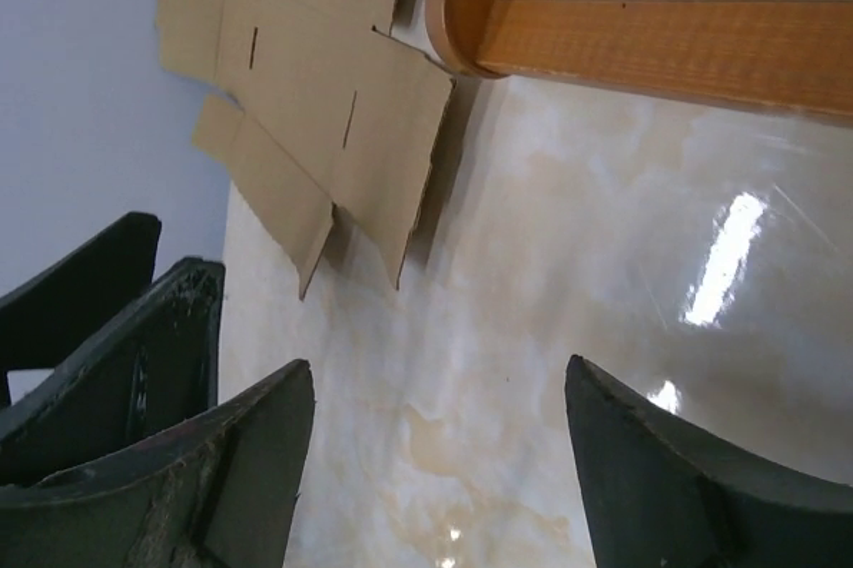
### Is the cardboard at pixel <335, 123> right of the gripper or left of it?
Left.

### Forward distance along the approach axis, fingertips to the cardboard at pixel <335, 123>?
Approximately 18.2 cm.

